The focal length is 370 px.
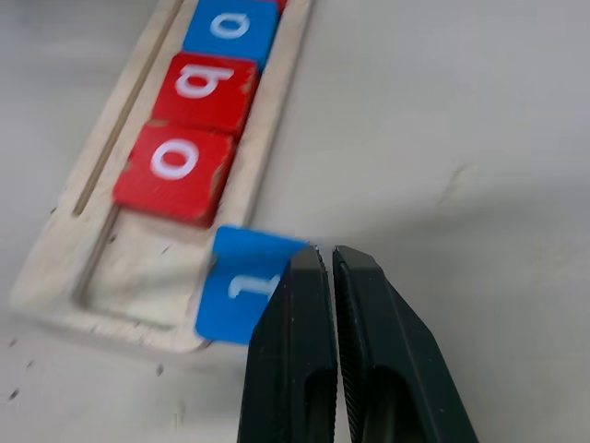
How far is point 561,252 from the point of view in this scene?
0.389 ft

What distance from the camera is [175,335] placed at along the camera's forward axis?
105 millimetres

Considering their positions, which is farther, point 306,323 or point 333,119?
point 333,119

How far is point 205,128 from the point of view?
0.393 feet

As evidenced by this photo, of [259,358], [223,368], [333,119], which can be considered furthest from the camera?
[333,119]

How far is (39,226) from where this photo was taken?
0.120 metres

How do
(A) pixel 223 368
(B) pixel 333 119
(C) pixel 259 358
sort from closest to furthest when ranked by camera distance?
(C) pixel 259 358 < (A) pixel 223 368 < (B) pixel 333 119

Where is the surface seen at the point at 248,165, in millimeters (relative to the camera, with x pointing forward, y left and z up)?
(121, 14, 19)

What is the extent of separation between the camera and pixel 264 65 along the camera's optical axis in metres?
0.135

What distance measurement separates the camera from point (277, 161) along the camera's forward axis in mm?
128

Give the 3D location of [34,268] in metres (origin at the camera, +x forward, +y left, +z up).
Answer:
(0.111, 0.079, -0.014)

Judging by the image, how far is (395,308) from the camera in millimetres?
70

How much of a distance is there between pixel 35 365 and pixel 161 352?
0.038 metres

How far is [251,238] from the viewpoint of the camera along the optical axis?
110 mm

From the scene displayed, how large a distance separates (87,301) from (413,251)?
0.104 meters

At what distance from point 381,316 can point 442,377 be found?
0.014 metres

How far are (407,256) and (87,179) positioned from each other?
10.9cm

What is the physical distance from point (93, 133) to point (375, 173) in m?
0.101

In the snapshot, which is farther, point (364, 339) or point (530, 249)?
point (530, 249)

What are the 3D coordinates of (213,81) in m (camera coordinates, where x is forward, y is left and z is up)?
(0.126, 0.027, 0.049)

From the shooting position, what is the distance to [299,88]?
0.139 m

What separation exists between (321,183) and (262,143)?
0.024 meters

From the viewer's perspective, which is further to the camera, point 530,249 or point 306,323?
point 530,249
